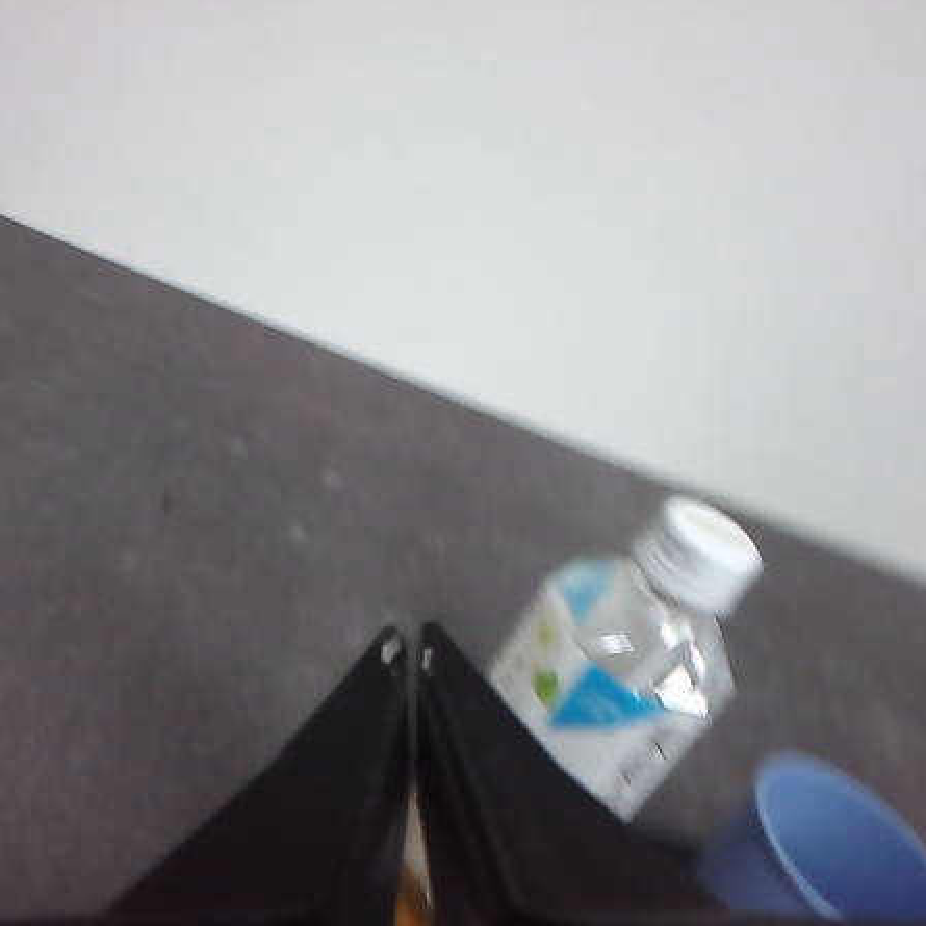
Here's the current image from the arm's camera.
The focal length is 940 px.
1. Would nudging the blue cup a little to the right in the camera's view make the gap between the blue cup and the gripper smaller or larger?
Larger.
2. In the horizontal range covered by the blue cup and the oolong bottle at pixel (627, 660), is the oolong bottle at pixel (627, 660) at the right or left end?
Left.
3. Which side should I shove the oolong bottle at pixel (627, 660) from, right or left, so it slides out of the frame across the closer side edge?
Left.
